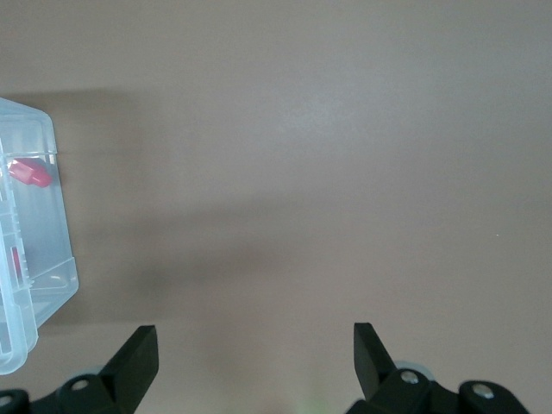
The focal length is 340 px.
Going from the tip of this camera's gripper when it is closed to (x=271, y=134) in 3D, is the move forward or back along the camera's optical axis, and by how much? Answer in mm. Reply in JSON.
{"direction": "forward", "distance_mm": 416}

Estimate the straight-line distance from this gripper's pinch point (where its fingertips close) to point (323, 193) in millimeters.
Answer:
450

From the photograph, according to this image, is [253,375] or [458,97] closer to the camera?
[458,97]

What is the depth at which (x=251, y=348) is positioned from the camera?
2.117 feet

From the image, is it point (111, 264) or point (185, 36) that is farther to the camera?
point (111, 264)

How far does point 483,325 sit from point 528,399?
0.618 ft

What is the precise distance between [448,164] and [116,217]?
1.988ft

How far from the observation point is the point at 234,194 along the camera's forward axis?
59.8cm

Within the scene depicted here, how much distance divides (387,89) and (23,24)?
61.8 cm

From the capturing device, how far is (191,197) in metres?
0.600

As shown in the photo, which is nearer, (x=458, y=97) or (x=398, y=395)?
(x=398, y=395)

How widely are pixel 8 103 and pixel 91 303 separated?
370mm

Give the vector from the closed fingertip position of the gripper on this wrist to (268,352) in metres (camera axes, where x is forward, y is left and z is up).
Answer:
(0.483, 0.008, -0.220)

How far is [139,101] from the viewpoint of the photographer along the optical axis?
1.882 ft

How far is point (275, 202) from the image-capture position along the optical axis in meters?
0.599

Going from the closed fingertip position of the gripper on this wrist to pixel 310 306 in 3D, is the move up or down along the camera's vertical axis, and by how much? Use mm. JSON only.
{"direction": "down", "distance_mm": 126}

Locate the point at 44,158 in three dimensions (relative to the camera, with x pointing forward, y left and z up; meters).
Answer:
(0.560, 0.396, 0.085)

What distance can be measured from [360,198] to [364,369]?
1.583ft

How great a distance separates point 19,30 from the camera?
553 mm

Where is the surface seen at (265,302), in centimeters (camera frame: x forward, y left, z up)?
(63.1, 2.5, -17.8)

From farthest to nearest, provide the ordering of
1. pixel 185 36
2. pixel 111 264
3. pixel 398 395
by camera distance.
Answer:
1. pixel 111 264
2. pixel 185 36
3. pixel 398 395

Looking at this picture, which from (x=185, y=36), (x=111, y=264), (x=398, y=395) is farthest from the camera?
(x=111, y=264)

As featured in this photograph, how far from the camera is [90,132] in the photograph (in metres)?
0.583

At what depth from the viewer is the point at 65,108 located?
22.64 inches

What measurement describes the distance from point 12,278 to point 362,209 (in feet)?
1.748

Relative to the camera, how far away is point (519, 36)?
0.550 meters

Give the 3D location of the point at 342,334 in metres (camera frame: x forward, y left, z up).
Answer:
(0.639, -0.124, -0.242)
